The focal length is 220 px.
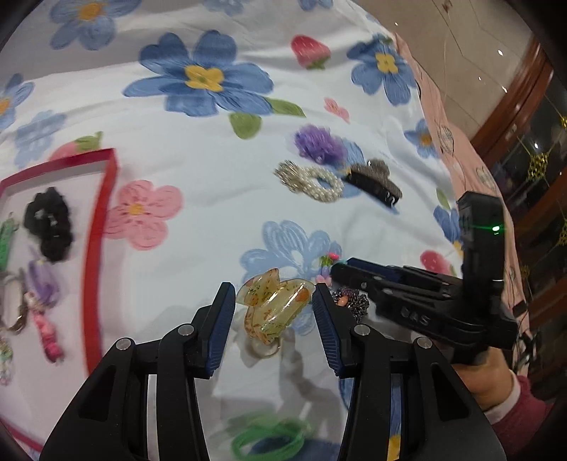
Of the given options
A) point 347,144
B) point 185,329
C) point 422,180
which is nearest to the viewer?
point 185,329

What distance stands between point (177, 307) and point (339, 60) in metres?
0.65

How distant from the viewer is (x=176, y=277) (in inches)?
6.19

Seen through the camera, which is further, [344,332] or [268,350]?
[268,350]

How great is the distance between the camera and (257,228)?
0.672 ft

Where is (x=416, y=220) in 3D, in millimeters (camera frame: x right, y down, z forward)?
(249, -23, 322)

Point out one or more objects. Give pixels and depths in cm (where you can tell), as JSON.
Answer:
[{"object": "red tray", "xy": [93, 248], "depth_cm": 12.5}, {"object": "pearl bracelet", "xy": [312, 181]}, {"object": "floral sheet", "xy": [220, 170], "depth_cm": 22.7}]

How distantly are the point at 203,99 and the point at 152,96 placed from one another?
0.09 meters

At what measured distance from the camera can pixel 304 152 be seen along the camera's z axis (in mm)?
301

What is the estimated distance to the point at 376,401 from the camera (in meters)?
0.04

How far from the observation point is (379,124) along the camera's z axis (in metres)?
0.50

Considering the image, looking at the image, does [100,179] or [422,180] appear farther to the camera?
[422,180]

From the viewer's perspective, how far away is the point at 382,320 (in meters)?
0.19

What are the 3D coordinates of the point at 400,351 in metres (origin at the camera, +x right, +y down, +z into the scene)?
(0.047, 0.044, 0.063)

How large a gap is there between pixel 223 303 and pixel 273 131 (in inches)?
10.84

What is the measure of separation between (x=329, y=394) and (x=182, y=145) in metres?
0.29

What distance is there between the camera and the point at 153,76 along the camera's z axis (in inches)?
10.50

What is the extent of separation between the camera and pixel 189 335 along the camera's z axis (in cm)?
7.2
